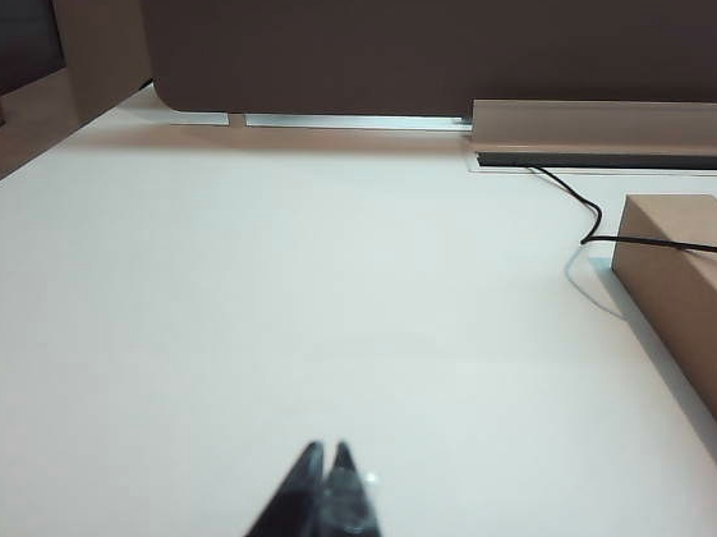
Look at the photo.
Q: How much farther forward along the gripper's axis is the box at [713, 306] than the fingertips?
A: about 8.1 in
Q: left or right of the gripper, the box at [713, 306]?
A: right
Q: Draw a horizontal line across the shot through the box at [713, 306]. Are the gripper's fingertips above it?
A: no
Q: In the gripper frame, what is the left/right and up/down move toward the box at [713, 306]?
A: right 7.6 in, then down 4.6 in
